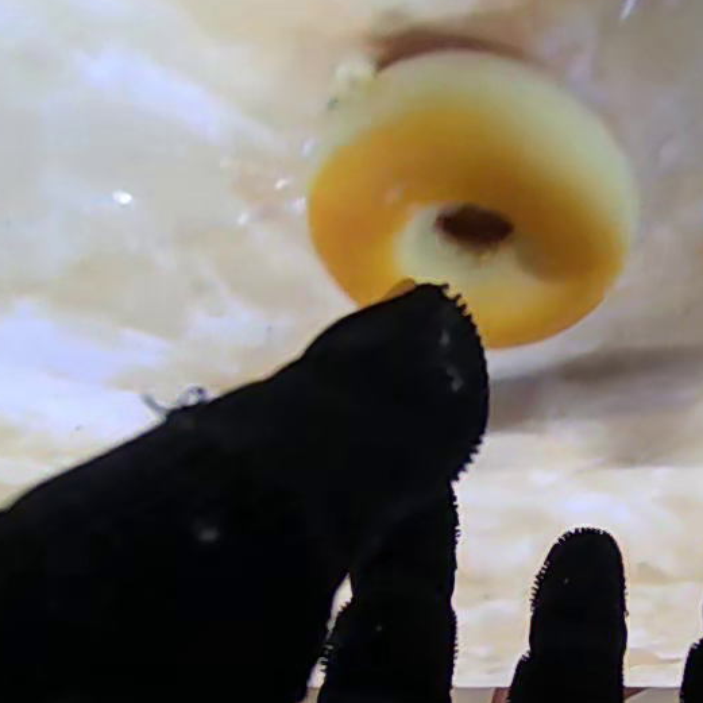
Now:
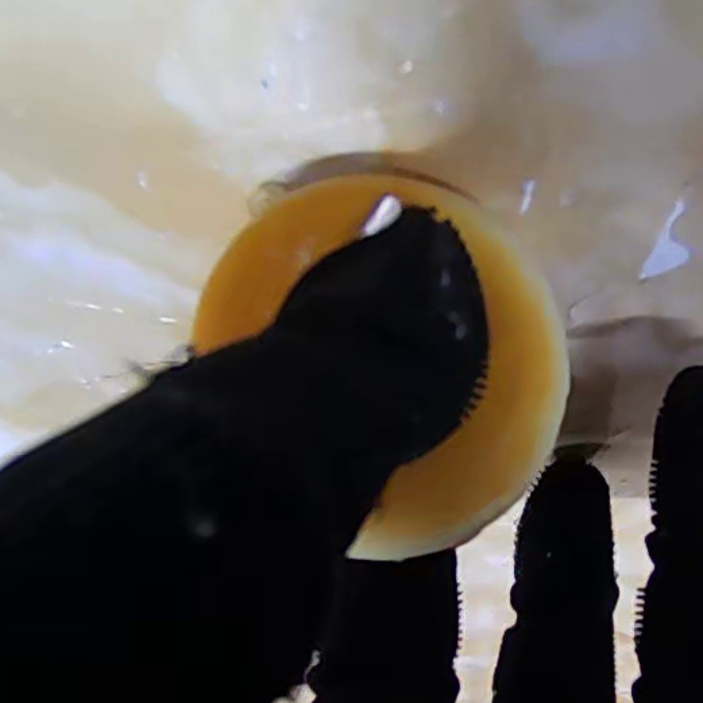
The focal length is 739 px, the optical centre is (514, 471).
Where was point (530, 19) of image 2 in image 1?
out of view
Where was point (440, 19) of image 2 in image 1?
out of view
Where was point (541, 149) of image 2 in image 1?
out of view
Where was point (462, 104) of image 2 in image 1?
out of view
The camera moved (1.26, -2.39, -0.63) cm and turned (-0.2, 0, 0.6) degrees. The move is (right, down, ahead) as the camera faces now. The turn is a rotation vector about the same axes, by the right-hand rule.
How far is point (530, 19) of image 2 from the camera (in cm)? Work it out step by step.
Same point in image 1: out of view, so can't triangulate
Depth ≈ 7.9 cm
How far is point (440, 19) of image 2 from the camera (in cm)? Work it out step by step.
Same point in image 1: out of view, so can't triangulate
Depth ≈ 7.9 cm
